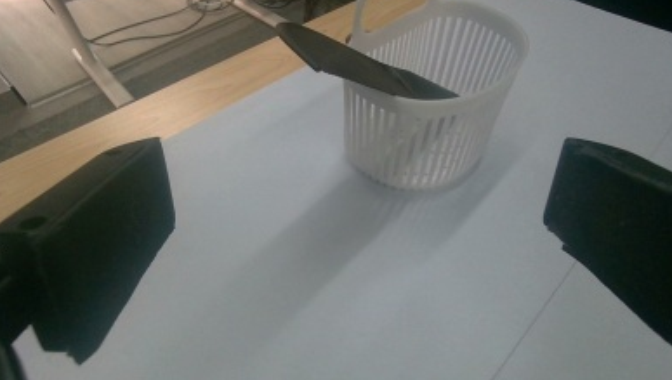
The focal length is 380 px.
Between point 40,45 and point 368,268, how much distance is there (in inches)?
80.30

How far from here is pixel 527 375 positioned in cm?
20.9

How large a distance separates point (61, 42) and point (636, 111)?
2073mm

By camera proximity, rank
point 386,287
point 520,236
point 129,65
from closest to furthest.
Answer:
point 386,287
point 520,236
point 129,65

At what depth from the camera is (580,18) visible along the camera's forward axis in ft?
1.520

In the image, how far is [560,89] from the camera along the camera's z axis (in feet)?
1.218

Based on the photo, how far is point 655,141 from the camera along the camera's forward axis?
1.070 feet

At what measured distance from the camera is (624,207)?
0.229 ft

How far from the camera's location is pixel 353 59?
210 mm

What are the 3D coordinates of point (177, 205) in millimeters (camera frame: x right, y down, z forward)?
(-118, 12, 281)

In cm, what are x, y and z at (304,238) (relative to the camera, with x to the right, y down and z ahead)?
(-2.2, 3.4, 26.4)

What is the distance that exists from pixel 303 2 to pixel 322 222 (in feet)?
5.971

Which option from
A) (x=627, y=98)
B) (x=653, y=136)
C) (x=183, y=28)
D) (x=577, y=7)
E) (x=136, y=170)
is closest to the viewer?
(x=136, y=170)

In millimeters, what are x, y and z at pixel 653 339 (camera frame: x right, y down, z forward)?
(187, 88, 222)

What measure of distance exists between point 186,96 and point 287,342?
0.292 metres

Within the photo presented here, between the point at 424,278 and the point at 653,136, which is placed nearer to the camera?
the point at 424,278

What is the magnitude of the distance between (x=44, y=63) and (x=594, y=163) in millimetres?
2016

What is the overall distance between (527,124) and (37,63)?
1.924 metres

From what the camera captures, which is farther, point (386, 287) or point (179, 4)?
point (179, 4)

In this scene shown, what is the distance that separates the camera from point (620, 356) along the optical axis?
0.215 metres

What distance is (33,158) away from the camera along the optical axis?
13.51 inches

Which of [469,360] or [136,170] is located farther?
[469,360]

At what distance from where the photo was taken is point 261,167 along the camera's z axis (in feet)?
1.004
